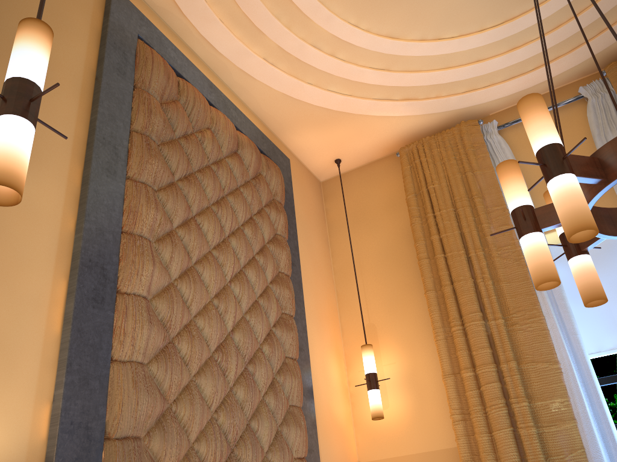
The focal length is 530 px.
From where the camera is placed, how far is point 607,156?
1717mm

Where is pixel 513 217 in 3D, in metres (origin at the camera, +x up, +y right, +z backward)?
(0.09, 0.78, -2.02)

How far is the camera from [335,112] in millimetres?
4268

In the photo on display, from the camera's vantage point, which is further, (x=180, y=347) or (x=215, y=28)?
(x=215, y=28)

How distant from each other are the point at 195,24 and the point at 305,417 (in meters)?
2.57

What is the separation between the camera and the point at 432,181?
14.0 ft

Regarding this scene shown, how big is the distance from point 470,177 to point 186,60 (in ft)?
7.41

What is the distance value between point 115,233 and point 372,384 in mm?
2232

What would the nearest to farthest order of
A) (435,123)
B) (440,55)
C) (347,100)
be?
(440,55) < (347,100) < (435,123)

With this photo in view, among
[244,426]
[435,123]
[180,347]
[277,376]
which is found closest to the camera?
[180,347]

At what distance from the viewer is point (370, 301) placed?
434cm

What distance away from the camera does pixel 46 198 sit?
2119 millimetres

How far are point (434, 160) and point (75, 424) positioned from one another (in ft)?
11.0

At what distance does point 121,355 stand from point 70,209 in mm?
642

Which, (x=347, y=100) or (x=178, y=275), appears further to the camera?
(x=347, y=100)

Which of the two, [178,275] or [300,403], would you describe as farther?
[300,403]

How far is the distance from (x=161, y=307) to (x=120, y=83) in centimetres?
117

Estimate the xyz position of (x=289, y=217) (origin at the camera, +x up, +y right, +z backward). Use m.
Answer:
(0.19, -0.14, -4.04)

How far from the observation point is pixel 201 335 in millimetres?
2579

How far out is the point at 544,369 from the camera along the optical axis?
338 centimetres

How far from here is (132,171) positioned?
254 cm

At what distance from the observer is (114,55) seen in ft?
8.94

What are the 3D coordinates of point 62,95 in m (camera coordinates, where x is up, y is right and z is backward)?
(0.65, -1.10, -2.38)
